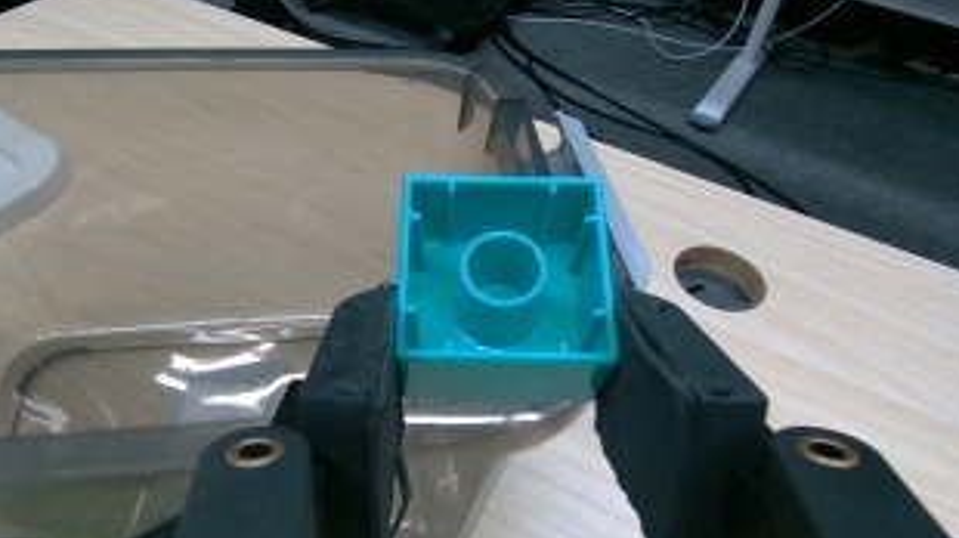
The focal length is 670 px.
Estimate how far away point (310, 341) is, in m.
0.316
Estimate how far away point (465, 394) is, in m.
0.100
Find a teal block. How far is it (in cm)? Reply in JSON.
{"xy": [505, 335], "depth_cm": 9.7}
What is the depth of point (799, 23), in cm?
190.4
